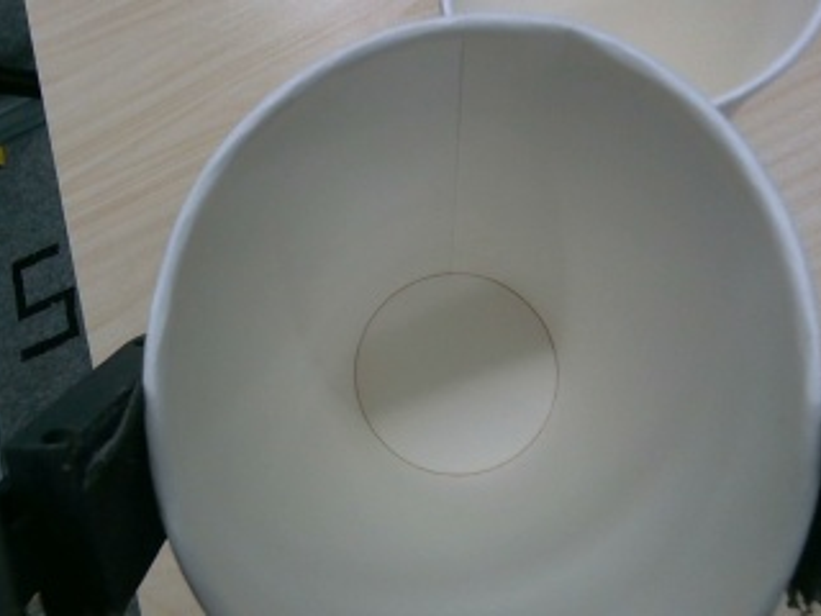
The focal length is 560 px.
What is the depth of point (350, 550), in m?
0.090
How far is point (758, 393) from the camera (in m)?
0.068
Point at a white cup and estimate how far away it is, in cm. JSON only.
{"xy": [486, 373], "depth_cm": 15.2}
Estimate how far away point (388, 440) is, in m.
0.156
